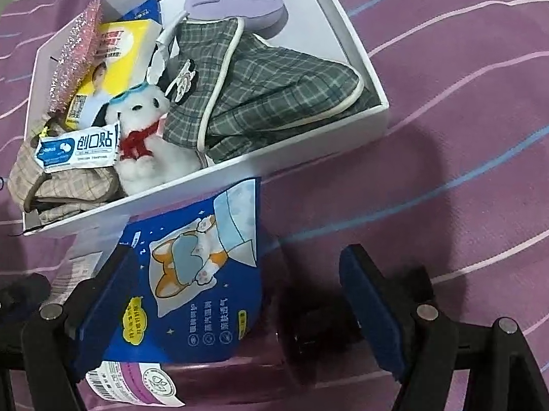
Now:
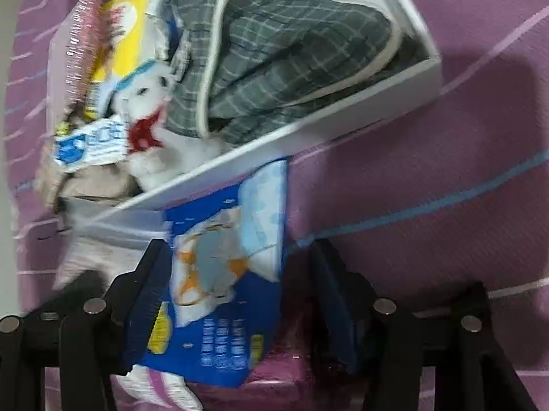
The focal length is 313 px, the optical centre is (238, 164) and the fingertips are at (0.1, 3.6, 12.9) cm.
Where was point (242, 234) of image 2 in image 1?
[221, 233]
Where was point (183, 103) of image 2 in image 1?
[187, 119]
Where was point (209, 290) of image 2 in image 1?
[191, 281]
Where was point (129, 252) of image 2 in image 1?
[96, 254]
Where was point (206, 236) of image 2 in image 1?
[182, 240]
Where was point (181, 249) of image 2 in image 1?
[155, 252]
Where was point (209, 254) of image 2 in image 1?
[188, 253]
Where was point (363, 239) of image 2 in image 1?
[323, 239]
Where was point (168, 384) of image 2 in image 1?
[144, 371]
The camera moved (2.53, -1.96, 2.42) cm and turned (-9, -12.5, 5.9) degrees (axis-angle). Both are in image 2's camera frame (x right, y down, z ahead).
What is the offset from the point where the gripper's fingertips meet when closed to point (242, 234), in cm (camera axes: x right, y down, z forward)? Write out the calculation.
Same point in image 1: (221, 233)
Lens distortion: small
Without the rotation = (221, 233) rotated by (9, 12.5, -5.9) degrees = (294, 181)
Disparity in y = 181 - 234 = -53 px
Pixels from centre = 181 - 164 = 17 px
Depth = (focal length · move down - pixels from centre · move ahead) / disparity = (313 · (-1.96) - 17 · 2.42) / (-53) = (-613.48 - 41.14) / (-53) = -654.62 / (-53) = 12.4 cm
Right of the camera = (x - centre x) · depth / focal length = (242 - 238) · 12.4 / 313 = 0.2 cm
Down from the camera = (y - centre y) · depth / focal length = (234 - 164) · 12.4 / 313 = 2.8 cm
Offset = (right, down, depth) - fingertips = (0.2, 2.8, 12.4) - (0.1, 3.6, 12.9) = (0.1, -0.8, -0.5) cm
Between the fingers? yes
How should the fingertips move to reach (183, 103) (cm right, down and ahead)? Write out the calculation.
Same point in image 1: (187, 119)
Lens distortion: small
Without the rotation = (187, 119) rotated by (9, 12.5, -5.9) degrees = (248, 70)
Disparity in x = 248 - 183 = 65 px
Pixels from centre = 248 - 238 = 10 px
Depth = (focal length · move right - pixels from centre · move ahead) / disparity = (313 · 2.53 - 10 · 2.42) / 65 = (791.89 - 24.2) / 65 = 767.69 / 65 = 11.8 cm
Right of the camera = (x - centre x) · depth / focal length = (183 - 238) · 11.8 / 313 = -2.1 cm
Down from the camera = (y - centre y) · depth / focal length = (103 - 164) · 11.8 / 313 = -2.3 cm
Offset = (right, down, depth) - fingertips = (-2.1, -2.3, 11.8) - (0.1, 3.6, 12.9) = (-2.2, -5.9, -1.1) cm
Between the fingers? no
